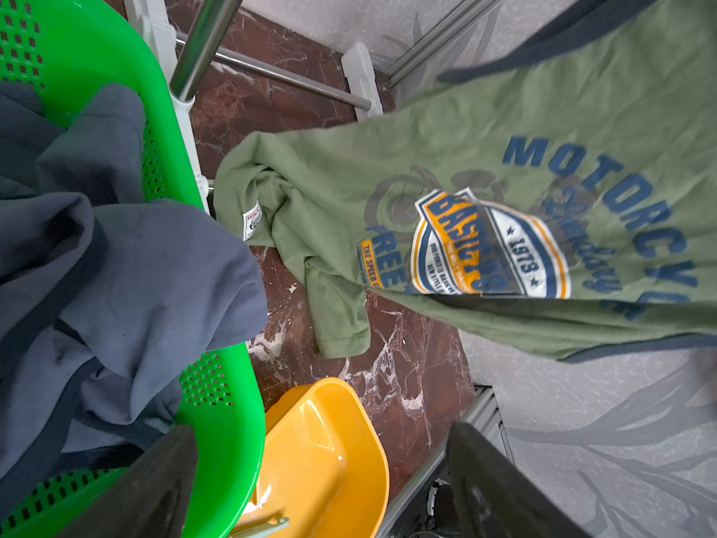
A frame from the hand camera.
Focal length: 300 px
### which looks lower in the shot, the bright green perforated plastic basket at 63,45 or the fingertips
the fingertips

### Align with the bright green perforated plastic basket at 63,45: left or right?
left

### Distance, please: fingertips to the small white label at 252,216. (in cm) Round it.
27 cm

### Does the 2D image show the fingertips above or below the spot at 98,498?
above

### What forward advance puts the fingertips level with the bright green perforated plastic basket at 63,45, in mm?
212 mm

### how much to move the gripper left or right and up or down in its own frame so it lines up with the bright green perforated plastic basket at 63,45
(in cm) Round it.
left 19 cm and up 13 cm

